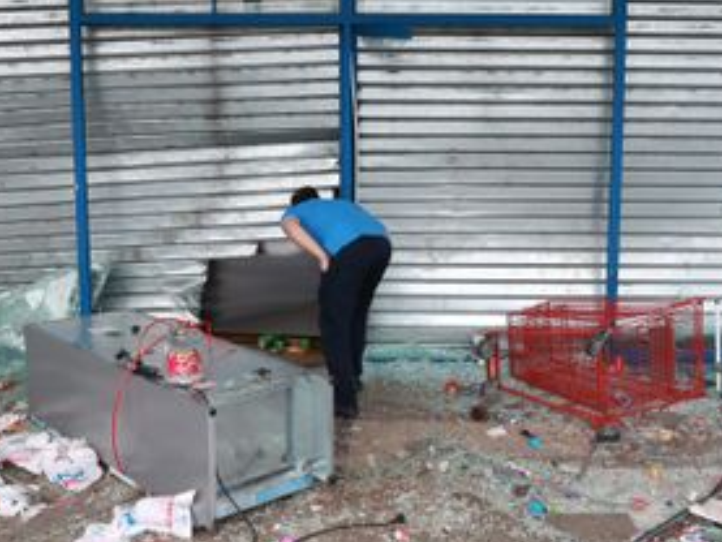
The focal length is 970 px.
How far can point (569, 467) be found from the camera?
5.29m

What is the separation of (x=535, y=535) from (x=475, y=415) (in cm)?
157

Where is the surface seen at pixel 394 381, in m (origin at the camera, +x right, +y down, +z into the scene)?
(0.25, 0.78, 6.86)

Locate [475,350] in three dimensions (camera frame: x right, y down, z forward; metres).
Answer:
(0.79, 0.54, 6.57)

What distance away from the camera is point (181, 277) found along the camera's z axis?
7.57 metres

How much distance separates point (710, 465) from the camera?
17.4 feet

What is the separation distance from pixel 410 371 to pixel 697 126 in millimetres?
2827

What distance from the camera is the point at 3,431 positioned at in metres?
5.82

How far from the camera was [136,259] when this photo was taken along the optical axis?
753 centimetres

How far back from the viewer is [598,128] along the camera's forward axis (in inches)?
282

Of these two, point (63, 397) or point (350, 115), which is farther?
point (350, 115)

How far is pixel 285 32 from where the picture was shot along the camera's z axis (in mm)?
7184

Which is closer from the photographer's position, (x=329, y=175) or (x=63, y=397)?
(x=63, y=397)

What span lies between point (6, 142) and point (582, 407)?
15.4ft

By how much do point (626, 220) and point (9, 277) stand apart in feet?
15.6

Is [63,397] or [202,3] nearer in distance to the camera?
[63,397]

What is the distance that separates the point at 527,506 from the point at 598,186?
3.17m

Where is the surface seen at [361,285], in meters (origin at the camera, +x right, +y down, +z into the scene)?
(0.01, 0.08, 5.87)

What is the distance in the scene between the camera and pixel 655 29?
7018 millimetres

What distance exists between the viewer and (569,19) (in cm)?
690

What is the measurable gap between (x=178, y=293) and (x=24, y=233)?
4.08 ft
